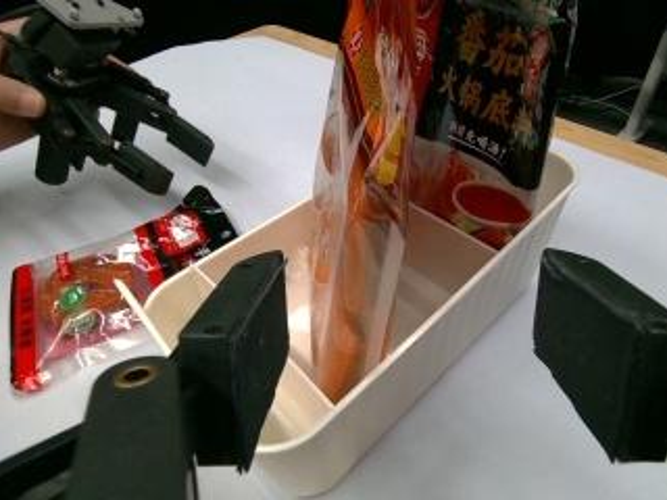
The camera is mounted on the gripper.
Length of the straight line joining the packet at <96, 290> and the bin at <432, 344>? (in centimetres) I get 23.4 centimetres.
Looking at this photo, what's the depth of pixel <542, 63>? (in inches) Estimated at 7.1 inches.
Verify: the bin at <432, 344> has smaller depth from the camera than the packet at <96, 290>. Yes.
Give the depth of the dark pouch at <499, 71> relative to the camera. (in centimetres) Approximately 21.4 centimetres.
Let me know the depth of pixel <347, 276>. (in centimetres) About 17.4 centimetres from the camera.
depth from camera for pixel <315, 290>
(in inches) Looks like 9.6 inches.
